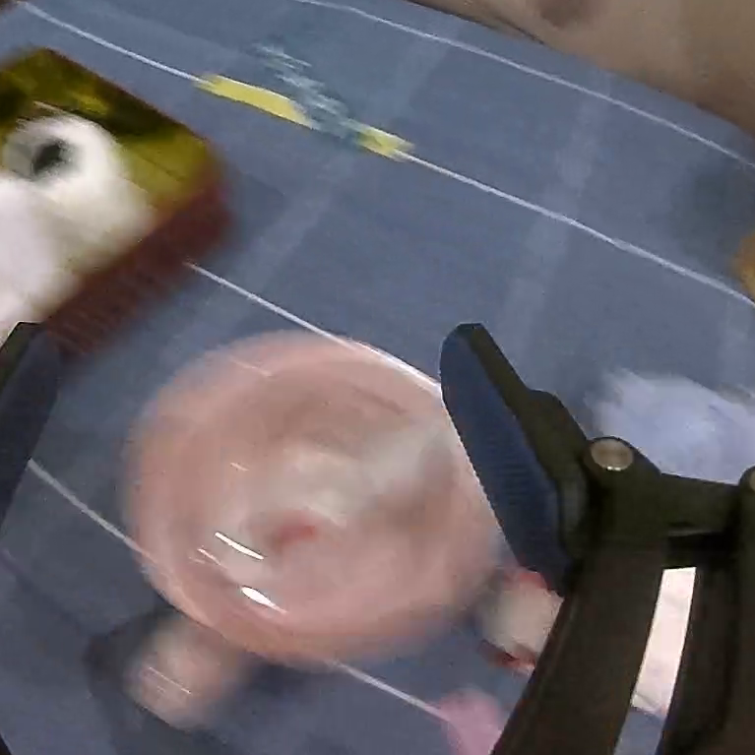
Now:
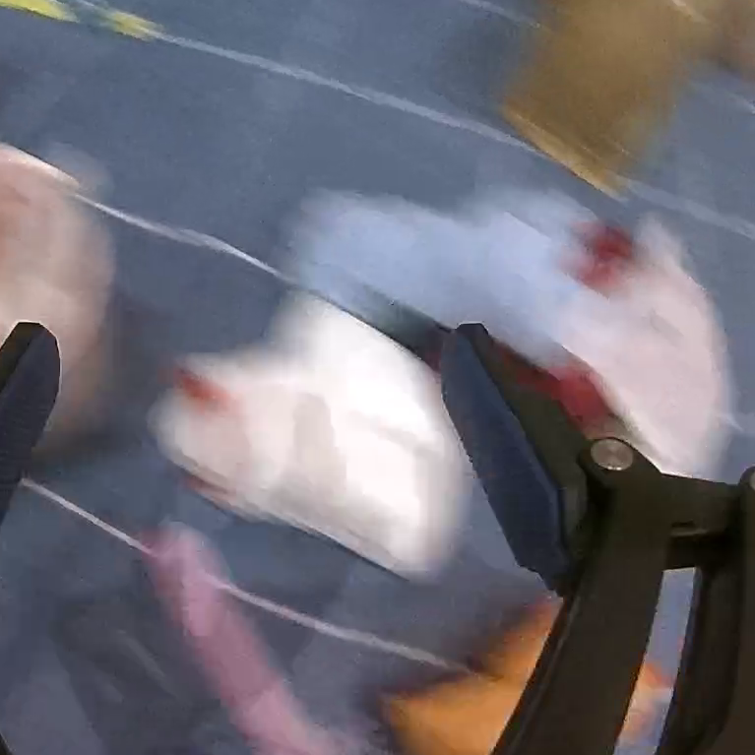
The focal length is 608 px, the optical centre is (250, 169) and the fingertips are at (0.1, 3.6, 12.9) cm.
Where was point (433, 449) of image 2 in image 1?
[664, 601]
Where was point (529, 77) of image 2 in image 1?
out of view
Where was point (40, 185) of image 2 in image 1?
[412, 392]
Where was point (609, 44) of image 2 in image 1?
out of view
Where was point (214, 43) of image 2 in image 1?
[466, 171]
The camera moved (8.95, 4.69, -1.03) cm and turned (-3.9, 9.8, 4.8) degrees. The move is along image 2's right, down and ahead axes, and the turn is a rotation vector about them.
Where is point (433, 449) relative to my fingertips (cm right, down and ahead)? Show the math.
In image 1: (664, 601)
Lens distortion: too large to triangulate
Depth by eye ~ 17.6 cm
Right of the camera ~ 6.0 cm
Down from the camera ~ 9.1 cm
Offset = (right, down, depth) - fingertips = (6.0, 9.1, 17.6) - (0.1, 3.6, 12.9) = (5.9, 5.5, 4.7) cm
Between the fingers? no
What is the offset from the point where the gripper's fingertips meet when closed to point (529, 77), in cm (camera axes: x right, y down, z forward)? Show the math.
In image 1: out of view, so can't triangulate
Depth by eye ~ 29.1 cm
Right of the camera ~ 14.6 cm
Down from the camera ~ -4.8 cm
Offset = (right, down, depth) - fingertips = (14.6, -4.8, 29.1) - (0.1, 3.6, 12.9) = (14.5, -8.4, 16.2) cm
Between the fingers? no
